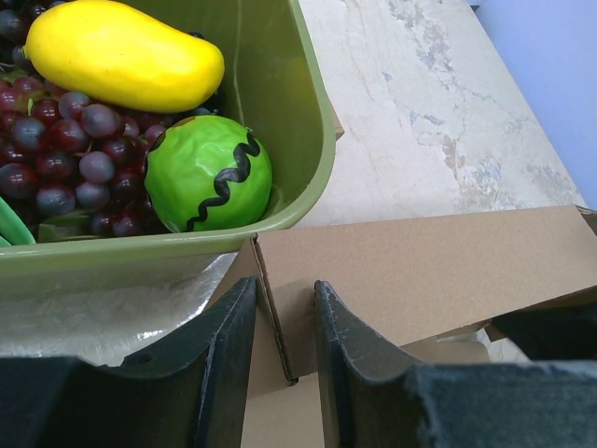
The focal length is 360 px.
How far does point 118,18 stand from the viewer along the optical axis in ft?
0.745

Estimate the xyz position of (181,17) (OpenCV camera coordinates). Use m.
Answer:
(-0.107, -0.181, 0.311)

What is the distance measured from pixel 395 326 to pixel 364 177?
30.0 cm

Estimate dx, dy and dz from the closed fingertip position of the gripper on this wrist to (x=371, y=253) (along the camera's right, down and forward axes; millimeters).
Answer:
(39, -12, 19)

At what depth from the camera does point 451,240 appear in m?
0.193

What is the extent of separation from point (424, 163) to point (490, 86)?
28.2cm

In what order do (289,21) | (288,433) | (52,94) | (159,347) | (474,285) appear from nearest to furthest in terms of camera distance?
(159,347)
(474,285)
(289,21)
(52,94)
(288,433)

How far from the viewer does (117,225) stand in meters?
0.246

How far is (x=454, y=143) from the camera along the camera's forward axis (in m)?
0.537

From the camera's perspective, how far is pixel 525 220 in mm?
230

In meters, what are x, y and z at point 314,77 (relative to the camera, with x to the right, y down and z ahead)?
(0.006, -0.087, 0.211)

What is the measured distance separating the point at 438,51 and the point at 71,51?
572 millimetres

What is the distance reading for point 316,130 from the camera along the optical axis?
20.6 cm

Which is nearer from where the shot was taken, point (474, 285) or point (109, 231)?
point (474, 285)

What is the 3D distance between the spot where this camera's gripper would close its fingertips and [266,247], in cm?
1.8

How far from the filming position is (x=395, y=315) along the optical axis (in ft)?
0.515

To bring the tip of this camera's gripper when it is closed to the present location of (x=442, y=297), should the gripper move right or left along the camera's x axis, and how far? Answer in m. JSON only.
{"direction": "right", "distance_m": 0.074}

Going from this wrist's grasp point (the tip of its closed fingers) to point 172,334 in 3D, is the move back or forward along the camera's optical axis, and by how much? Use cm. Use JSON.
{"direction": "back", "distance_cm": 6.0}

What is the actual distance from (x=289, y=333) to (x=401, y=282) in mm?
60

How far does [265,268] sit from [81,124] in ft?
0.534

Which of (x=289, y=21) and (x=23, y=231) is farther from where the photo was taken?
(x=289, y=21)

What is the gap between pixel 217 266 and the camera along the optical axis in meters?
0.323

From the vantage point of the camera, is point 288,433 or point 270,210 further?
point 288,433

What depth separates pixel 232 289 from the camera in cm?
12.9

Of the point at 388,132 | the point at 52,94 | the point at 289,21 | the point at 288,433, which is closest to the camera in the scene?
the point at 289,21

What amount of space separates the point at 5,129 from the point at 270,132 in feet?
0.528

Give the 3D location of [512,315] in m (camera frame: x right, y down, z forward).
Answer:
(0.181, 0.077, 0.314)
